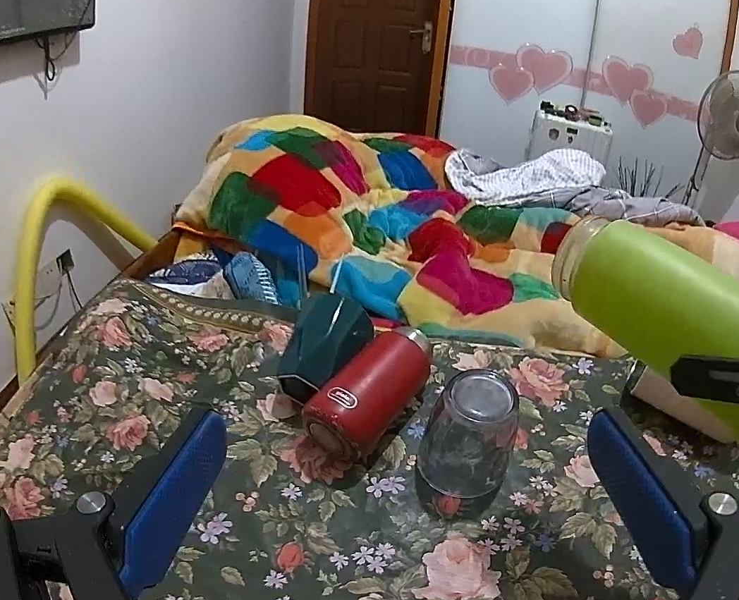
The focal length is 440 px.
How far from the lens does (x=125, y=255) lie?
145.9 cm

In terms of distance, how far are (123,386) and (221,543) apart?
25.3cm

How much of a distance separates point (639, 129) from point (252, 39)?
2.130 m

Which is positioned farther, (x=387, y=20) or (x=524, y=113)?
(x=387, y=20)

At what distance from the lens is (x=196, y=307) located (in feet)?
2.201

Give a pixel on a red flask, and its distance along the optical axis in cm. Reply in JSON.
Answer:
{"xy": [368, 394], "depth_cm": 32.8}

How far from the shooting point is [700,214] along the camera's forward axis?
183.4 centimetres

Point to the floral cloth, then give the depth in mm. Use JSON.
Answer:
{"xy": [336, 574], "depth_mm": 257}

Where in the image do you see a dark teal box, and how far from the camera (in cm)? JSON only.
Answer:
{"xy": [326, 338], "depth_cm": 37.0}

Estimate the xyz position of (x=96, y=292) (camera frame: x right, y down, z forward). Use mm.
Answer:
(-974, -20, 1321)

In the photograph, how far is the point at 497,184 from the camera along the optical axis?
1.049 m

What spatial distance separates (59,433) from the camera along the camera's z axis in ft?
1.247

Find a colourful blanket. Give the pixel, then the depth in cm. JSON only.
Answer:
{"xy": [378, 213], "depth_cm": 91.1}

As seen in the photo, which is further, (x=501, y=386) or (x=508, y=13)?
(x=508, y=13)

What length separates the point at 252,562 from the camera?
0.856 ft

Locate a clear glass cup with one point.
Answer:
(467, 440)

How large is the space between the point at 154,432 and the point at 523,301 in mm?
540

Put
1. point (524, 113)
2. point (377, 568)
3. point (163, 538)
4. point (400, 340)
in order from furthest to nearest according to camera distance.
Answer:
point (524, 113) → point (400, 340) → point (377, 568) → point (163, 538)

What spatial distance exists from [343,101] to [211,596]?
2.907 m

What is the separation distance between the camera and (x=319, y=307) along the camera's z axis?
1.286ft

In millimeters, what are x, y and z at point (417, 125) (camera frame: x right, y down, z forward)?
(299, -1145, 2675)

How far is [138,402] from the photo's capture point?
42.2 cm
